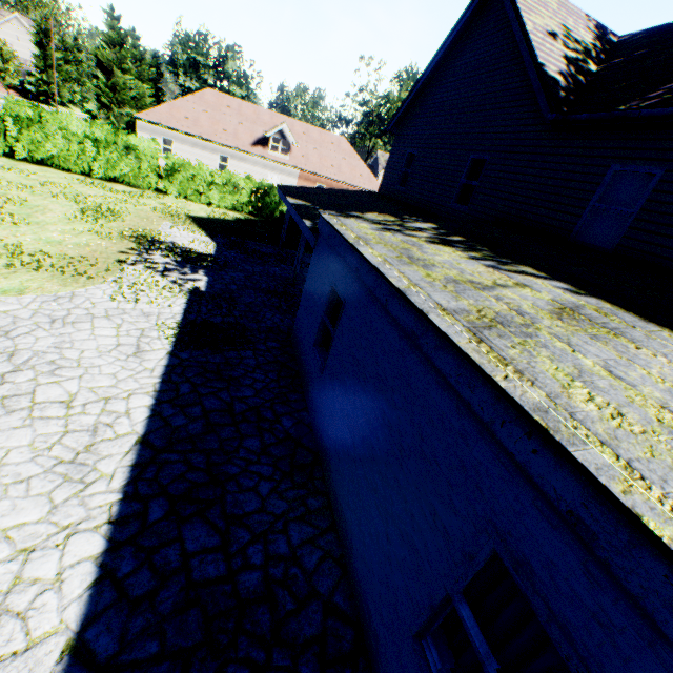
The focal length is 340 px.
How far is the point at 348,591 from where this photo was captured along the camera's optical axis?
4133mm

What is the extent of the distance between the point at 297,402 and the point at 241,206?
20484mm

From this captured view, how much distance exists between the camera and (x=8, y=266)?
8.39 meters

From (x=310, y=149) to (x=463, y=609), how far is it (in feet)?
134

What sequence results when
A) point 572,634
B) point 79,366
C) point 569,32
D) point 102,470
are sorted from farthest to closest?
point 569,32 → point 79,366 → point 102,470 → point 572,634

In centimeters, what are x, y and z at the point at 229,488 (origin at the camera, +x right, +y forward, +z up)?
(-155, 488, -220)

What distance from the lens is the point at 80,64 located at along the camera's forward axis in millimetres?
61375

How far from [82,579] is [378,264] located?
4848mm

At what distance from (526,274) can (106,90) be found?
39088 mm

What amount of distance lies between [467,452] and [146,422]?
502cm

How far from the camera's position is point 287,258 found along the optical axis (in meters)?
16.5

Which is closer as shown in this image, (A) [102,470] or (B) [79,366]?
(A) [102,470]

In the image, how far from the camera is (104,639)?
316 centimetres

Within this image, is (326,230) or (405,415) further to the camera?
(326,230)

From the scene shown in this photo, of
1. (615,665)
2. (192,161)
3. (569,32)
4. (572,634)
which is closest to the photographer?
(615,665)

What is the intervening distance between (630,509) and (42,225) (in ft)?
51.4

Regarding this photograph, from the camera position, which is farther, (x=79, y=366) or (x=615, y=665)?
(x=79, y=366)

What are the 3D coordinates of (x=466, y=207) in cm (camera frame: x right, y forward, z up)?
(421, 1091, 418)

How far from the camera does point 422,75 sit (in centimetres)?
1384

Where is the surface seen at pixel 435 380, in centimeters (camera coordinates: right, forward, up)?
(94, 319, -41)

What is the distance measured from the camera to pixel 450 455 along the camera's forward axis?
9.41 feet

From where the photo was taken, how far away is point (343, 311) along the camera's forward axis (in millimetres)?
5781

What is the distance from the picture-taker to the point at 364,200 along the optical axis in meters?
14.3
